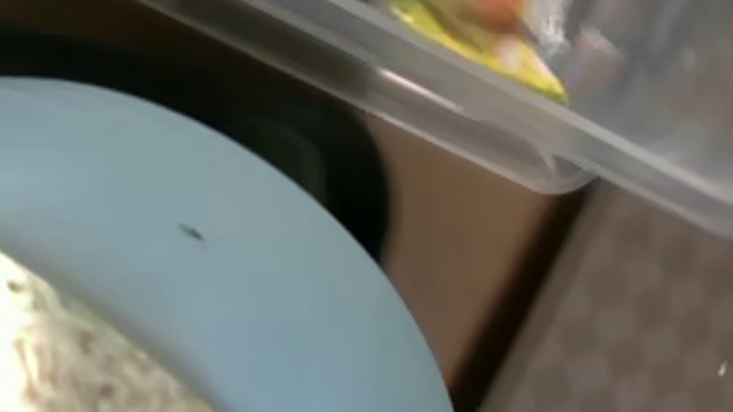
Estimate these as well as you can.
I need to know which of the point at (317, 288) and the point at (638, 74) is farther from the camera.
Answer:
point at (638, 74)
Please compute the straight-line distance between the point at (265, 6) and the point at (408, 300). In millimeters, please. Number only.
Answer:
88
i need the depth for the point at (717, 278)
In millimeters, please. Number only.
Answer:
241
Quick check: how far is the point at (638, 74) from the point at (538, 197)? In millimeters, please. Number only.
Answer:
46
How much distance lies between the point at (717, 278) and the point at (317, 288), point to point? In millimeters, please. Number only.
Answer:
193
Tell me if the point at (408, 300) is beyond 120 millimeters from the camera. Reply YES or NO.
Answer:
YES
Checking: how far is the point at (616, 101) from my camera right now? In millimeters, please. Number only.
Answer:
225
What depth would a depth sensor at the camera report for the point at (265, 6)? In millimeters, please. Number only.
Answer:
199
